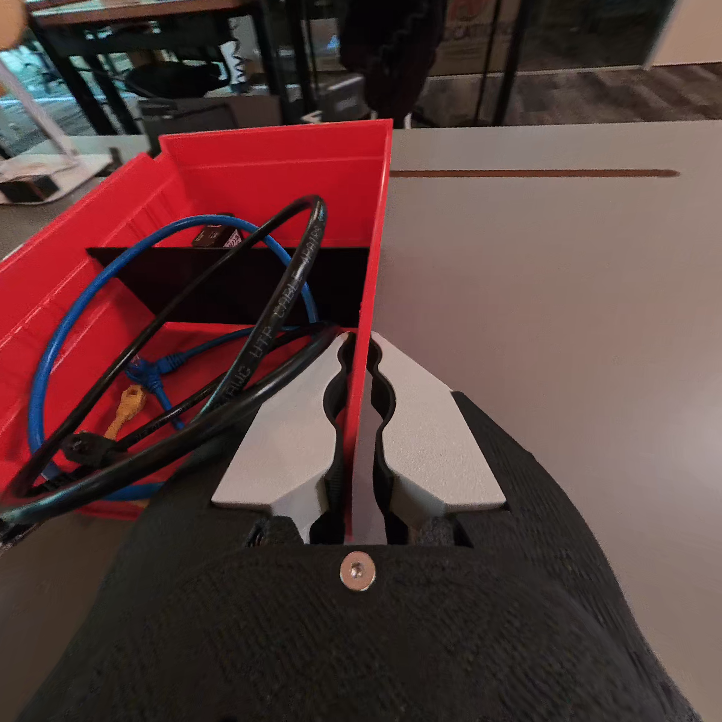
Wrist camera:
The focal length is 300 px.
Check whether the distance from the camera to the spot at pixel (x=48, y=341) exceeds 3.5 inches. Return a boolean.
True

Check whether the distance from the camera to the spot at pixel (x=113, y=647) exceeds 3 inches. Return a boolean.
False

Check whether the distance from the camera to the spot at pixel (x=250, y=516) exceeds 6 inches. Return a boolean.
False

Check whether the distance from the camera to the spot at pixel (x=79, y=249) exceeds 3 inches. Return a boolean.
True

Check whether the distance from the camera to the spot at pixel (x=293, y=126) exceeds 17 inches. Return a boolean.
False

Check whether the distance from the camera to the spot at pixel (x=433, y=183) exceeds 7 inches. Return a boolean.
True

